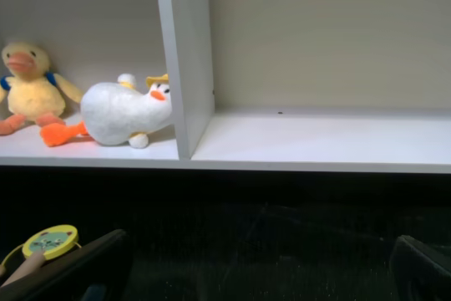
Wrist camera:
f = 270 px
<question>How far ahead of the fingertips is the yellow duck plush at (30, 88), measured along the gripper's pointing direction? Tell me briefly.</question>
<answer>Still 29.5 cm.</answer>
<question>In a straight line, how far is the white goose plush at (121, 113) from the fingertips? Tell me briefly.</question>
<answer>28.3 cm in a straight line.</answer>
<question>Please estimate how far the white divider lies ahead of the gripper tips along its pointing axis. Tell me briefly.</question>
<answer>23.9 cm.</answer>
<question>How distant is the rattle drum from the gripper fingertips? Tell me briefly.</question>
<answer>30.9 cm from the fingertips.</answer>
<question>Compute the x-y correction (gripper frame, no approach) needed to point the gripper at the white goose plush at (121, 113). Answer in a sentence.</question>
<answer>It's 16.8 cm to the left and 3.6 cm down in the gripper's frame.</answer>
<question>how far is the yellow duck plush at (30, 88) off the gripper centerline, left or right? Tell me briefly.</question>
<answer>32.6 cm to the left.</answer>
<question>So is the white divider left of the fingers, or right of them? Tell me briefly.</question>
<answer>Left!</answer>
